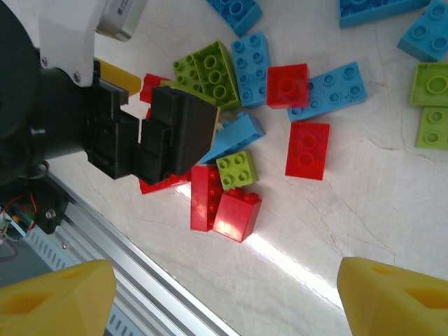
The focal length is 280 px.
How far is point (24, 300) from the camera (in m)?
0.070
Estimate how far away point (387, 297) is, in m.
0.067
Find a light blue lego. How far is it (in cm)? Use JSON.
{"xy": [338, 89], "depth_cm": 22.6}
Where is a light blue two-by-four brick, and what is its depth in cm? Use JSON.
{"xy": [239, 133], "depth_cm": 25.0}
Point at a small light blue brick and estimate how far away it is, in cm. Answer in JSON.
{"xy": [249, 50], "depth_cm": 25.6}
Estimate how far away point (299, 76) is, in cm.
21.7
